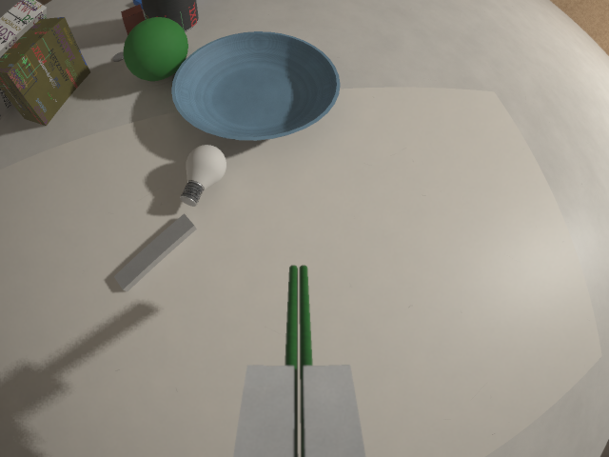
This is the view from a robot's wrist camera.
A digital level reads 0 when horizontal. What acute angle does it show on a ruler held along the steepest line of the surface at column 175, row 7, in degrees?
~90°
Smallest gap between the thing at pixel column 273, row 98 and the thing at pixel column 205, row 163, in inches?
~0.3in
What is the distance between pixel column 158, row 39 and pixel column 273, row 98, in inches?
~4.8in
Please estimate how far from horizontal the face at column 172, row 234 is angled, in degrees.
~1°
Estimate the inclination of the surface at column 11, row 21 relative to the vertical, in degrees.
~55°
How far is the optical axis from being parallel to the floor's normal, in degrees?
~22°
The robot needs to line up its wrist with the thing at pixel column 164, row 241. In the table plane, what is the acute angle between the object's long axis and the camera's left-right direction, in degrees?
~46°
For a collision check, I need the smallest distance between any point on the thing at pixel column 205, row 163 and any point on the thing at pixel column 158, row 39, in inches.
~4.0in
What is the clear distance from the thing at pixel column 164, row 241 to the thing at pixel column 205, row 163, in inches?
~0.3in
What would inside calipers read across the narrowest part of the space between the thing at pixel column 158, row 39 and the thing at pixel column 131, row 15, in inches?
~3.4in
